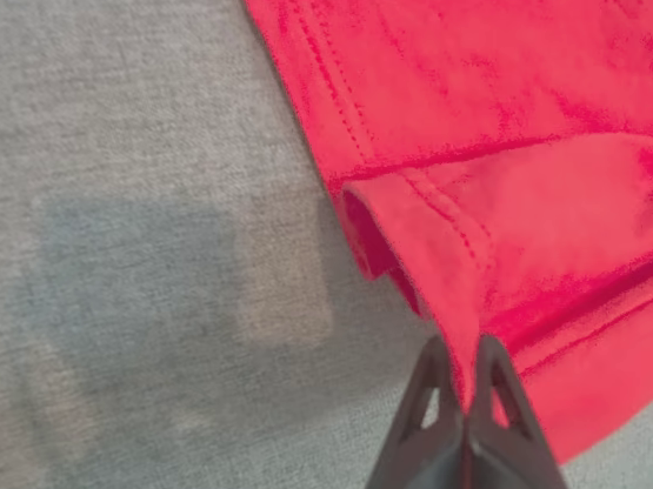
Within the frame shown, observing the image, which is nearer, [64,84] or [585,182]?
[64,84]

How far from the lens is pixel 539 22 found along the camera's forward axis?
16.7 centimetres

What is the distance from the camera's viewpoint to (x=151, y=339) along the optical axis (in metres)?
0.15

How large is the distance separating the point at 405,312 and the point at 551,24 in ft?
0.32

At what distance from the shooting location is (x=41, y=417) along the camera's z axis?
0.14 m

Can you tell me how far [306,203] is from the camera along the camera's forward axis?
6.14 inches

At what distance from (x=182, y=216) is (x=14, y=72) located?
44mm

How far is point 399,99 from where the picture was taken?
0.512 feet

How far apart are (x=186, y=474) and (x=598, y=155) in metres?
0.15

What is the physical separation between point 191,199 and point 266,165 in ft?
0.06

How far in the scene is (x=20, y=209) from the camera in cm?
14.2

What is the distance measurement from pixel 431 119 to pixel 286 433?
93 mm

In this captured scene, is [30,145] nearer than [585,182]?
Yes

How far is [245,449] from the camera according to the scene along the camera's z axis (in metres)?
0.16

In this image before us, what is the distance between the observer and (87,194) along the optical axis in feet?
0.47

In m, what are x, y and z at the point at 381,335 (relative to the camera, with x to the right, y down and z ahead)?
(0.015, 0.026, 0.164)

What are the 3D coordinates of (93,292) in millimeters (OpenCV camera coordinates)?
(-51, 11, 146)

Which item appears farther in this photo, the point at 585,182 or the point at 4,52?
the point at 585,182

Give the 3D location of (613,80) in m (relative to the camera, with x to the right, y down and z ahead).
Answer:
(0.091, -0.054, 0.176)

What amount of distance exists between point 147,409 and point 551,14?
15.5 cm

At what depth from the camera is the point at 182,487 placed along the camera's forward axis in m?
0.15
